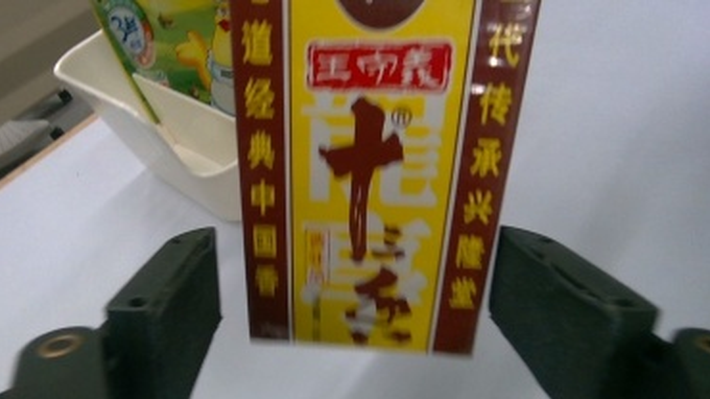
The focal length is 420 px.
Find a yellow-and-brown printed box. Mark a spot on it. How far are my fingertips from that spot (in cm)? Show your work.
Where the fingertips would meet: at (346, 257), depth ≈ 11.4 cm
Yellow-and-brown printed box: at (380, 81), depth ≈ 7.5 cm
Ahead = object depth - fingertip depth = 7.5 - 11.4 = -3.9 cm
Right of the fingertips ≈ 0.3 cm
Down from the fingertips ≈ -3.4 cm
Straight-line distance = √(ahead² + right² + down²) = √((-3.9)² + 0.3² + (-3.4)²) = 5.2 cm
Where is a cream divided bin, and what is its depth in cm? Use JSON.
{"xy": [190, 148], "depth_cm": 29.7}
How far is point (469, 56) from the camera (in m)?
0.072
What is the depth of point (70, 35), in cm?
121.5
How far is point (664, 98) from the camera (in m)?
0.231
